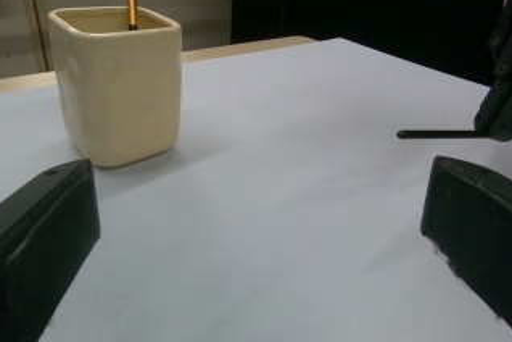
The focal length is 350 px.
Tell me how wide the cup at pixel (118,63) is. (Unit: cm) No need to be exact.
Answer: 9cm
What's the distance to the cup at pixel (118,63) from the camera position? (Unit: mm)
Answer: 237mm
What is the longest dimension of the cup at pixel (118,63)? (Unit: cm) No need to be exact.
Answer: 14cm
